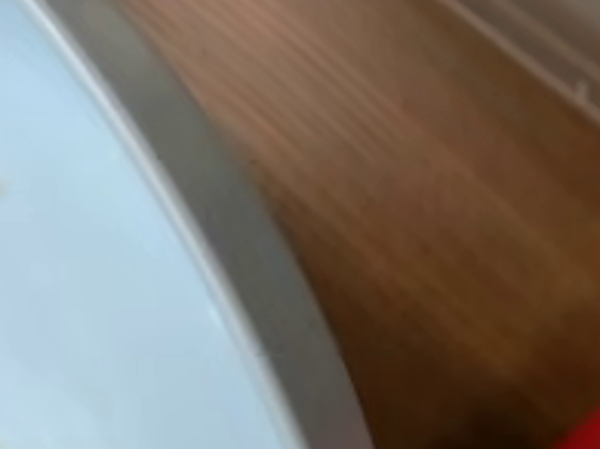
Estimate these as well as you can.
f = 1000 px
> So how far away from us is pixel (395, 112) in this picture?
236 mm
> So how far away from us is pixel (527, 198) in this picture?
227 mm
> What is the distance between the camera and pixel (250, 81)?
245 mm
> Quick check: how far is pixel (438, 235) from pixel (546, 121)?
36 mm
> If you measured straight from pixel (250, 81) to pixel (573, 7) with a ruler, what would you get?
77 mm
